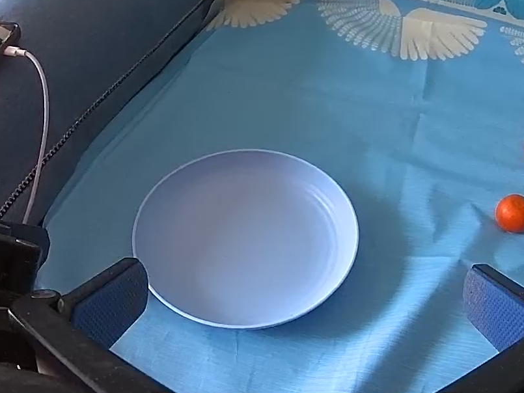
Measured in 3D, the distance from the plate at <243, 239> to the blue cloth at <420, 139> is 0.234 meters.
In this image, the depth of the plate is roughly 0.432 meters.
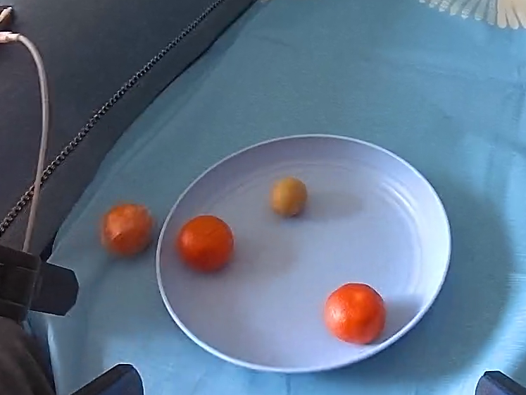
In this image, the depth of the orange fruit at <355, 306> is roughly 0.307 meters.
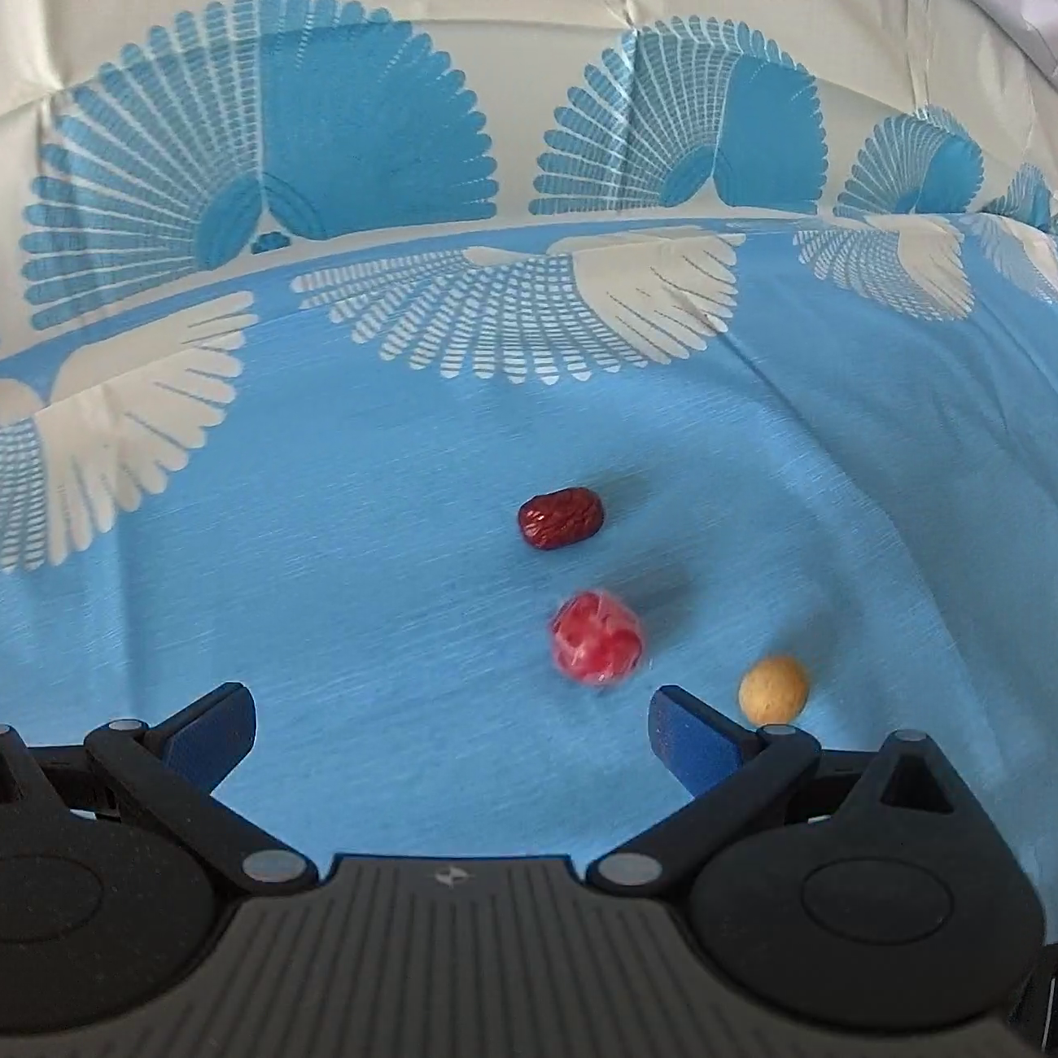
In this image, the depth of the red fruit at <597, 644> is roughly 0.184 meters.
